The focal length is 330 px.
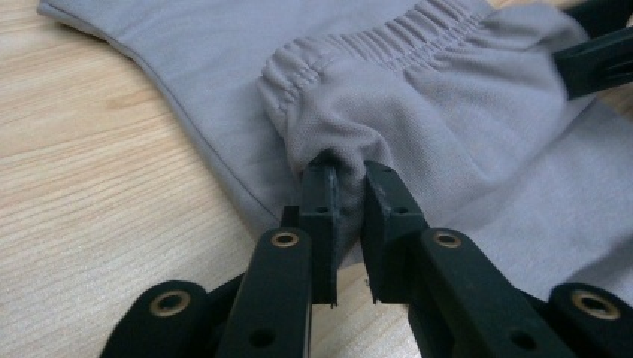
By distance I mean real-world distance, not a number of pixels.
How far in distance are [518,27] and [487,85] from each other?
0.096 feet

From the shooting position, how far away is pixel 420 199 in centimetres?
10.4

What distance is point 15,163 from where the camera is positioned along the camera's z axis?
0.120 metres

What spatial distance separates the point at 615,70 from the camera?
13.6cm

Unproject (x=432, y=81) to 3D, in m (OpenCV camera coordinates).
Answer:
(0.046, -0.039, 0.129)

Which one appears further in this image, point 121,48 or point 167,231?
point 121,48

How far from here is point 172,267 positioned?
0.111 m

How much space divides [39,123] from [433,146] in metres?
0.152

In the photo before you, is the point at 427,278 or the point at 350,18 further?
the point at 350,18

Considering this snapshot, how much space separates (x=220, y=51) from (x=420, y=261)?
0.445ft

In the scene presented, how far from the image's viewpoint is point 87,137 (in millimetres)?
130

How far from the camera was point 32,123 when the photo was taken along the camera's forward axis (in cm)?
12.9

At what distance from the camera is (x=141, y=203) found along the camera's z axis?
0.120 metres

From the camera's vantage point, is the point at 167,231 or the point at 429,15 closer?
the point at 167,231

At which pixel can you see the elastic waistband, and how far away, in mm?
(388, 38), 141 mm

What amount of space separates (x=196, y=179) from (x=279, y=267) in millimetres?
81

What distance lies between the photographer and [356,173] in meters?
0.097

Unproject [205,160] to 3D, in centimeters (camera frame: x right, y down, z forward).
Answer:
(-4.4, -0.7, 12.7)
